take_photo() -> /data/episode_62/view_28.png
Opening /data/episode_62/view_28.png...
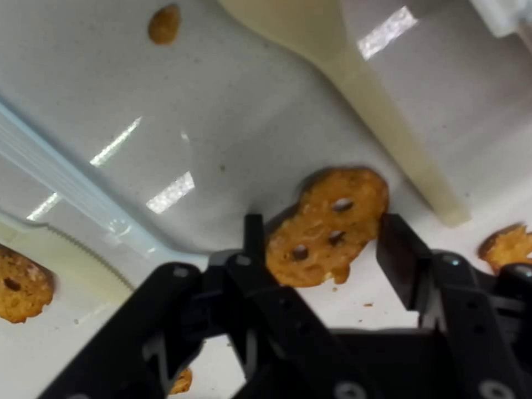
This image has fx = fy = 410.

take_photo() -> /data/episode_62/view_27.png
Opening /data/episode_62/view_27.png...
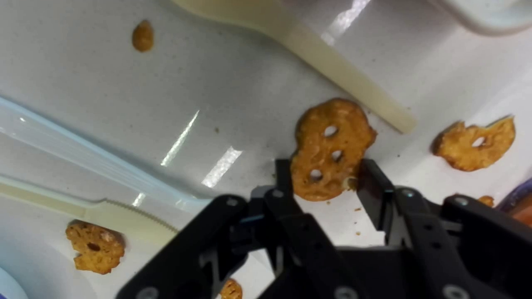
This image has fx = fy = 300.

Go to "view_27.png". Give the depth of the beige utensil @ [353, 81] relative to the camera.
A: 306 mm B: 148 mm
B
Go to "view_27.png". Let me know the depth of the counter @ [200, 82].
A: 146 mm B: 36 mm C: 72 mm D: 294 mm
A
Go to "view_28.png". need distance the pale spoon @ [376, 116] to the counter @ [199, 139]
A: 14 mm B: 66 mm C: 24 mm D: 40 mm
B
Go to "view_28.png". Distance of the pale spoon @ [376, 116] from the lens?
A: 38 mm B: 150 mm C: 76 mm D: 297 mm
B
